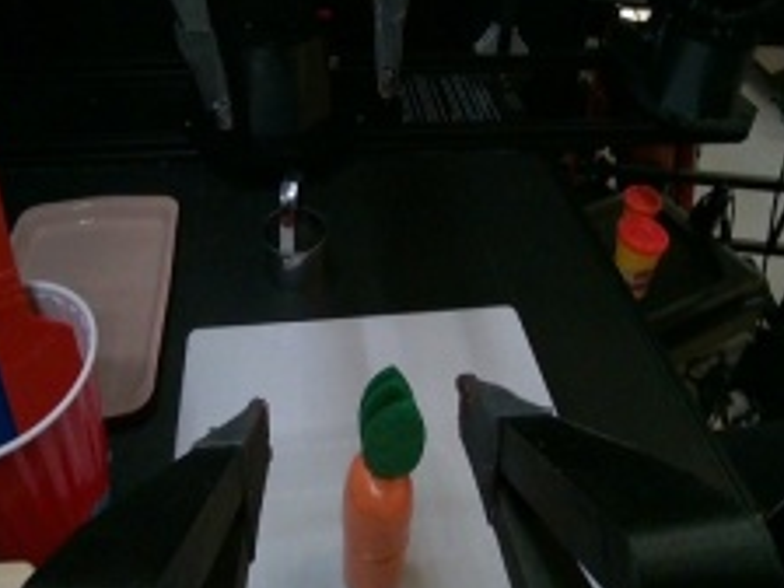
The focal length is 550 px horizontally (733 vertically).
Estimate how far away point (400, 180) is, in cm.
57.5
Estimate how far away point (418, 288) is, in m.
0.48
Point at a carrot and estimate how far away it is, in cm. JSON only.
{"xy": [393, 428], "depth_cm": 23.5}
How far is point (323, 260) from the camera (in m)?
0.47
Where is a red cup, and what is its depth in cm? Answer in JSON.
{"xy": [22, 498], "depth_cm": 25.5}
